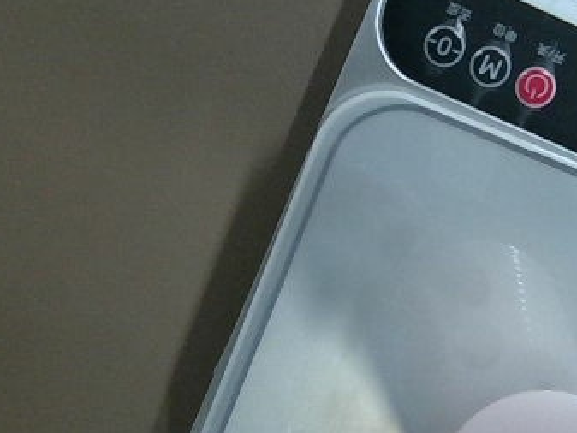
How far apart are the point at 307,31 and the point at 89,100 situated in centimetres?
7.0

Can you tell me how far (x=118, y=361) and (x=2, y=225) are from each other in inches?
2.21

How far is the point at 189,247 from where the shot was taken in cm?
25.8

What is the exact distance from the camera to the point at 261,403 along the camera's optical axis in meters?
0.231

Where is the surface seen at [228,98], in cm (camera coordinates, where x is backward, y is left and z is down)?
(-24.9, 1.8, -3.6)

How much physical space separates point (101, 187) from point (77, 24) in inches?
1.96

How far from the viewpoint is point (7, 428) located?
10.73 inches

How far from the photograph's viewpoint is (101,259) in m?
0.260

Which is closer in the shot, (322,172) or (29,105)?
(322,172)

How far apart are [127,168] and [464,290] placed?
0.362 ft

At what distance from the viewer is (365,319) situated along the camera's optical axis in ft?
0.738

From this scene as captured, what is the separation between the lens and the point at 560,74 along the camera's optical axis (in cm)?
22.1

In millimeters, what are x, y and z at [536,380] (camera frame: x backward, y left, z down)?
(-225, -71, 48)

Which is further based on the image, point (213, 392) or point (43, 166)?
point (43, 166)

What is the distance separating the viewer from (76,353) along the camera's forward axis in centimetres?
26.6

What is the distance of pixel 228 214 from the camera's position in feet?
0.836

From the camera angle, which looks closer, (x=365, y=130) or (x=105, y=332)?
(x=365, y=130)

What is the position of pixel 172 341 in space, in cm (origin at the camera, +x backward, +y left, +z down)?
(-26.3, 3.7, 4.0)

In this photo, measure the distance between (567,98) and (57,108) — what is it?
15.4cm

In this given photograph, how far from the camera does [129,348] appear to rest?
0.869 feet

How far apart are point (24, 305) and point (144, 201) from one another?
2.01 inches
